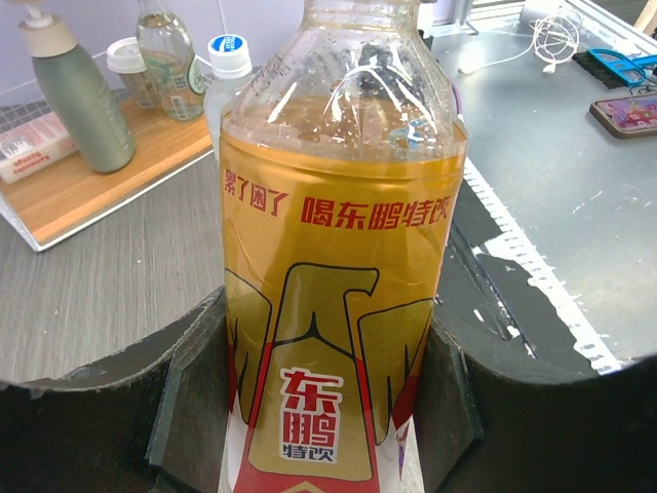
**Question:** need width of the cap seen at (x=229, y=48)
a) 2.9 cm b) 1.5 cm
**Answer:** a

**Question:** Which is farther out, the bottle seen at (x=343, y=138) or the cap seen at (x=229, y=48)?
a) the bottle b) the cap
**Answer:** b

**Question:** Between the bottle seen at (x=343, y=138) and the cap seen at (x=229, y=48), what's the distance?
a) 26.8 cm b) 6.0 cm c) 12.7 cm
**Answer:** a

